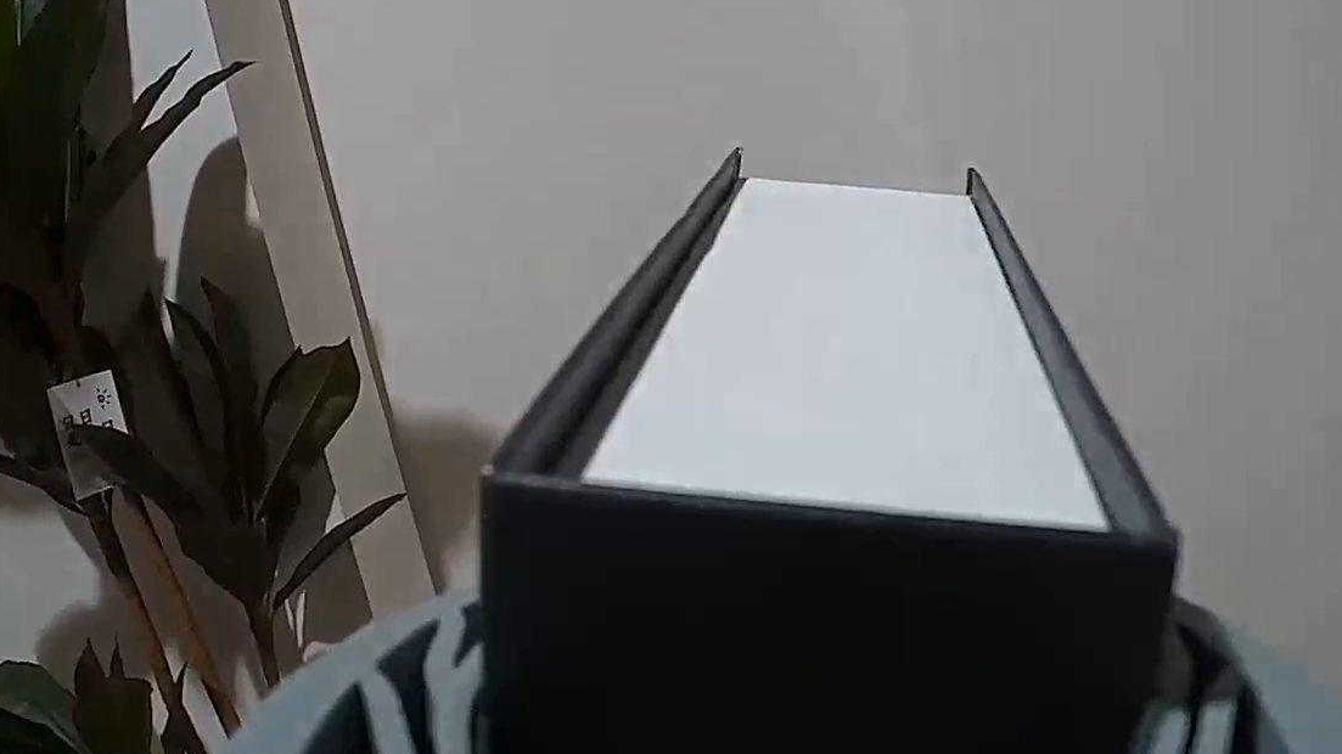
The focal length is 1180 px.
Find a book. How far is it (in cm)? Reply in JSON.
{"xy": [824, 527], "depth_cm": 8.6}
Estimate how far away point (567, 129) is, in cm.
150.4
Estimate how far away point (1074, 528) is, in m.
0.087
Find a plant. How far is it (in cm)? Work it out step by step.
Pixel: (229, 451)
Edges: (169, 520), (360, 382)
Size in pixels = sqrt((360 - 169)^2 + (520 - 382)^2) = 236 px
Actual size: about 25.7 cm
Distance from the camera = focal length * actual size / size in pixels = 1180 * 25.7 / 236 = 128.5 cm
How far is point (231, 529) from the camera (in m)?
1.272
